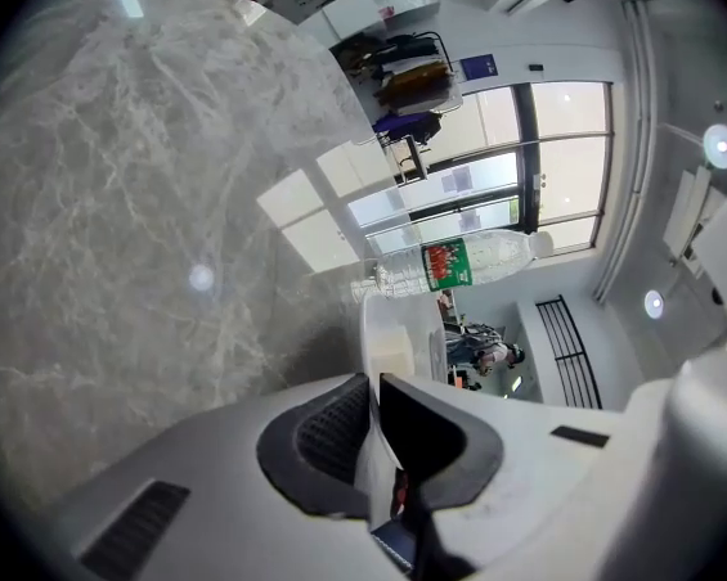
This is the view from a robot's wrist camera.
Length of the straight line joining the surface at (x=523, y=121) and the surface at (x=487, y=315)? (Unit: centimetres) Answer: Around 473.6 centimetres.
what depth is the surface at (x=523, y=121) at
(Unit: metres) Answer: Looks like 1.885 metres.
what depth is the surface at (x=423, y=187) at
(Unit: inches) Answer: I'd say 126.0 inches.
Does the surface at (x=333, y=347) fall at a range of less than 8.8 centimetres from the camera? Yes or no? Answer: No
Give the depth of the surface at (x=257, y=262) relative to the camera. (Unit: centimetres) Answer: The camera is 12.3 centimetres from the surface at (x=257, y=262).
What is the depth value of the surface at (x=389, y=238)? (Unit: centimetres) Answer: Approximately 38.4 centimetres.
